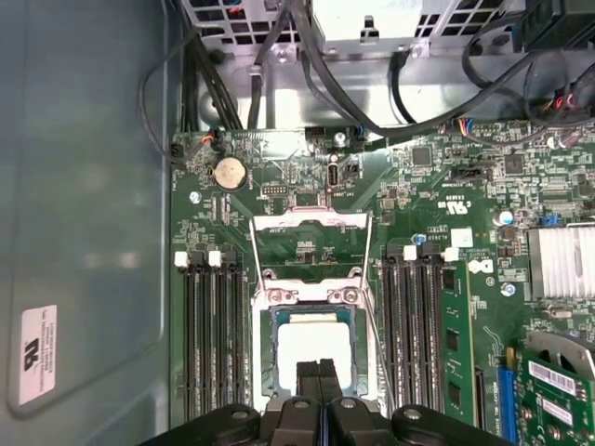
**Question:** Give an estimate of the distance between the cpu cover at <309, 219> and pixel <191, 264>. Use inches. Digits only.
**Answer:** 3.0

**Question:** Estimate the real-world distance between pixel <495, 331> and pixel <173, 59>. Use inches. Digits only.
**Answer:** 10.8

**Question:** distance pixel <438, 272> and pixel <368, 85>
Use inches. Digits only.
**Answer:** 5.3

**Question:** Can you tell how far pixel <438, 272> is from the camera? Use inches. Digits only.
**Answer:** 8.7

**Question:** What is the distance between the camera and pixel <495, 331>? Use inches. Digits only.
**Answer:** 8.8

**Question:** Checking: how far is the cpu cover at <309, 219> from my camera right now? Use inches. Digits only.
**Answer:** 9.1

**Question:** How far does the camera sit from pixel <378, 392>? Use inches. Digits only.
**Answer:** 8.7

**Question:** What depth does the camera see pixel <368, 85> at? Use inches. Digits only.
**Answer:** 10.1

